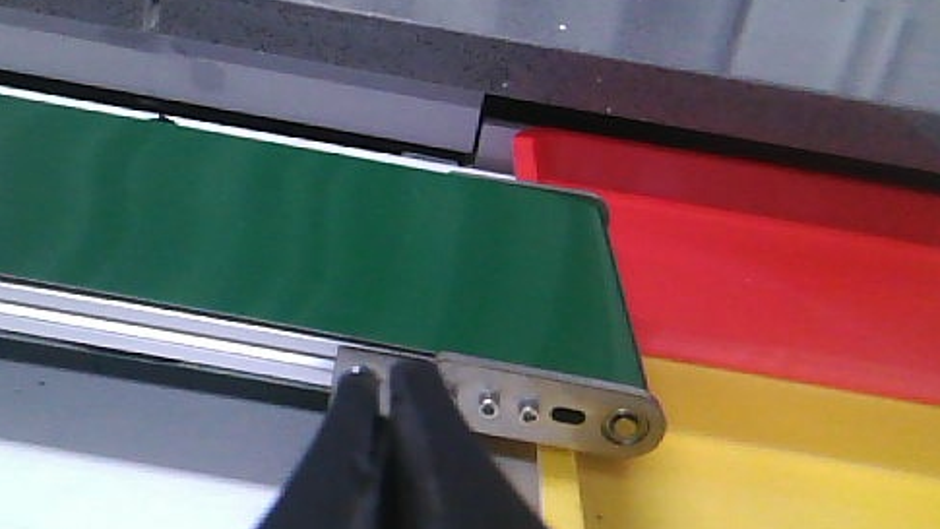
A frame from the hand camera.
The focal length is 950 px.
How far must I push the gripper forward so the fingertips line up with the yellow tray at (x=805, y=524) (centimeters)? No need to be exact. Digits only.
20
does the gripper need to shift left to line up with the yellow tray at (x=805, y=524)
no
